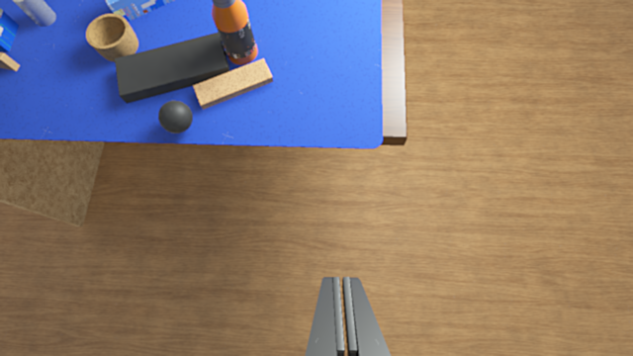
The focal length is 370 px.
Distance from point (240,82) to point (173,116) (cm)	10.3
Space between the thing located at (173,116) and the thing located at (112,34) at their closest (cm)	12.0
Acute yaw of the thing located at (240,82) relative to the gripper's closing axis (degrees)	25
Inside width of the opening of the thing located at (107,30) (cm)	5.1
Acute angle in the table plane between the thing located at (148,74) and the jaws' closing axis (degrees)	17
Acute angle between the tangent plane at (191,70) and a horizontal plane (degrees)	1
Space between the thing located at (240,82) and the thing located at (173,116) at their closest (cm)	1.5
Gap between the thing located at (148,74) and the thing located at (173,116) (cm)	3.4
